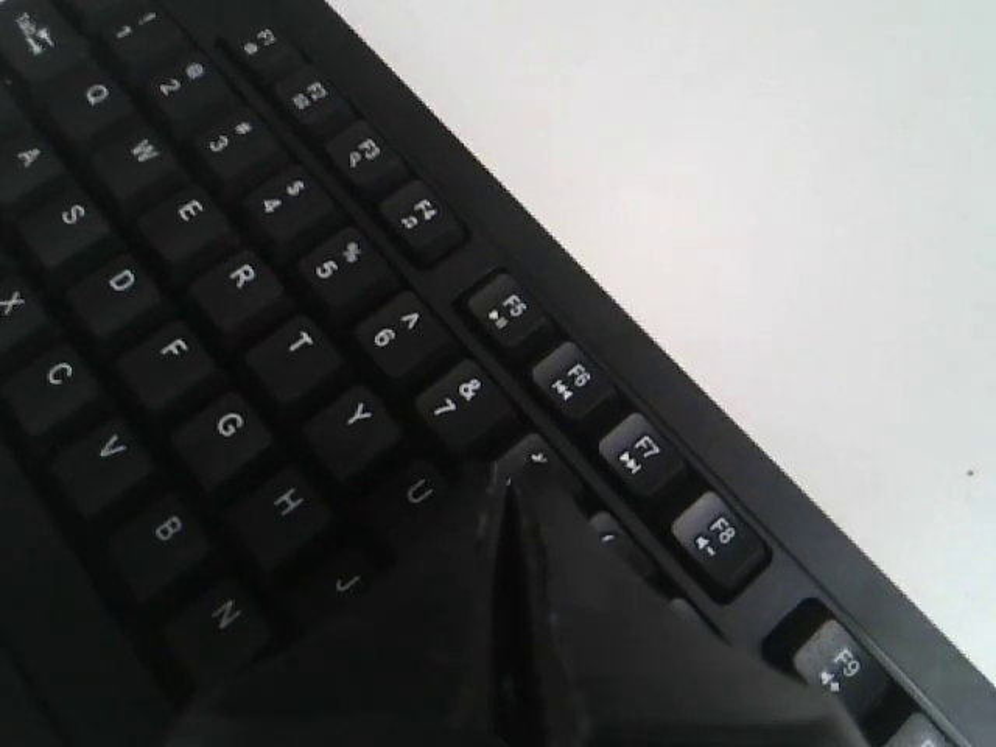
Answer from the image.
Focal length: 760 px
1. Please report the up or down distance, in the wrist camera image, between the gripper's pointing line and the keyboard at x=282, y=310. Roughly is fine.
Roughly 3 cm up.
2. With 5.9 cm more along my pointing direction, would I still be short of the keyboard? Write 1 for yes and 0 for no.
0
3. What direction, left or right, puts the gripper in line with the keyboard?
Easy: left.
